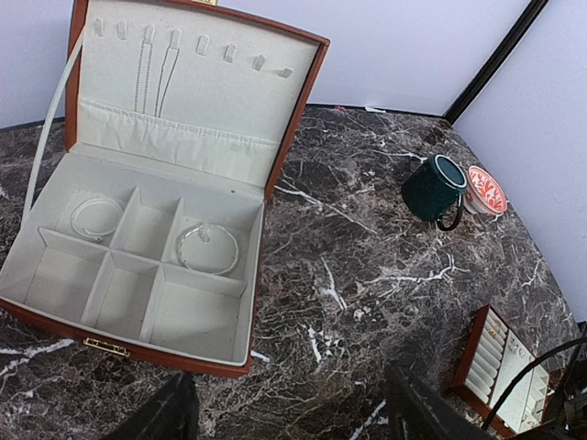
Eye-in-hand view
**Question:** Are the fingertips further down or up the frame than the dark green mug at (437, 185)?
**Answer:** down

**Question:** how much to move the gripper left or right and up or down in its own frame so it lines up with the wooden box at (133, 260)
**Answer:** left: 146 mm; down: 56 mm

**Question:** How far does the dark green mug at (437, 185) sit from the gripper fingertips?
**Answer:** 438 mm

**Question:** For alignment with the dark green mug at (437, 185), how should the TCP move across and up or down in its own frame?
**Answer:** right: 230 mm; down: 44 mm

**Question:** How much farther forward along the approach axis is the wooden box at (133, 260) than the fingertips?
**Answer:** 168 mm

